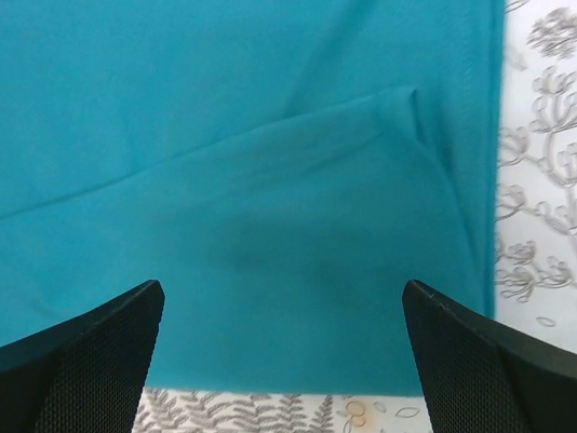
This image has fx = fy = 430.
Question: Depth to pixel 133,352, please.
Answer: 11.8 centimeters

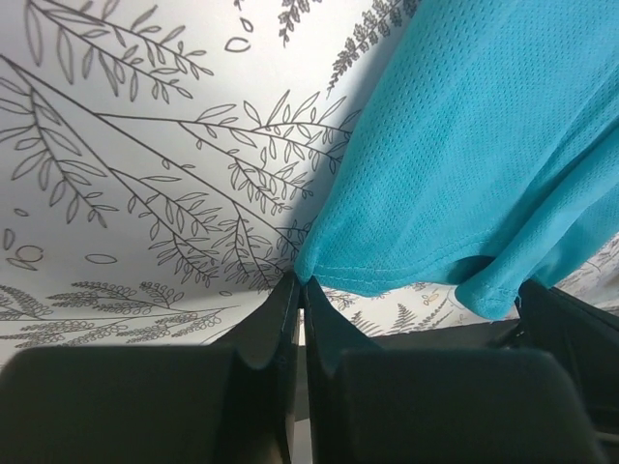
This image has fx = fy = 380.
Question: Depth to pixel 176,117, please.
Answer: 8.4 centimeters

